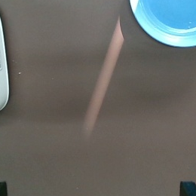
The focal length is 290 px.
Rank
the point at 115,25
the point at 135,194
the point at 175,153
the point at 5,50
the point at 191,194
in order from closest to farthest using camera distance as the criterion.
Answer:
the point at 191,194
the point at 115,25
the point at 5,50
the point at 175,153
the point at 135,194

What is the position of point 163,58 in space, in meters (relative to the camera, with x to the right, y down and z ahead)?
(0.125, -0.076, 0.549)

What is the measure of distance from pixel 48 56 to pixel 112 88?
0.140 m

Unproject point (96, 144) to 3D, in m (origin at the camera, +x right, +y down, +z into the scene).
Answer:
(-0.002, 0.097, 0.629)

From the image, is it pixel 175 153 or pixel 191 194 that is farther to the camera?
pixel 175 153

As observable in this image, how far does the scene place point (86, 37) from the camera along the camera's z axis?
54.7 centimetres

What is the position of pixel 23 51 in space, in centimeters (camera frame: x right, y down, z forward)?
(-14.3, -9.0, 56.7)

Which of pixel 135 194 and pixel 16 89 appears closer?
pixel 16 89

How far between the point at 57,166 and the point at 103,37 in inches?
11.95

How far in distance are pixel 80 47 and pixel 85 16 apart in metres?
0.059

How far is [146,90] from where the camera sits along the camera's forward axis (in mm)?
575

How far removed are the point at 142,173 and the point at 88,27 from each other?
1.102 ft

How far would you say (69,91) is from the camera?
590 millimetres

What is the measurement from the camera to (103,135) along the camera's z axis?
2.035 ft

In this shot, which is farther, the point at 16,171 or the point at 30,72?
the point at 16,171

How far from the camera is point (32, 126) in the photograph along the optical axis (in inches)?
24.63

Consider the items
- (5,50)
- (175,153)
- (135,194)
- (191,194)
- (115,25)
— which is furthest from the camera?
(135,194)

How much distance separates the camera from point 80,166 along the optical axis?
653mm

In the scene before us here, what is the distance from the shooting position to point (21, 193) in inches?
27.24

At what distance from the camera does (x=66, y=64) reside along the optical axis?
0.569m

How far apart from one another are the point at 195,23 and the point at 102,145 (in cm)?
31.1

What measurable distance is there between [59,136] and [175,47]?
0.992 feet

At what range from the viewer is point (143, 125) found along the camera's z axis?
0.605 meters
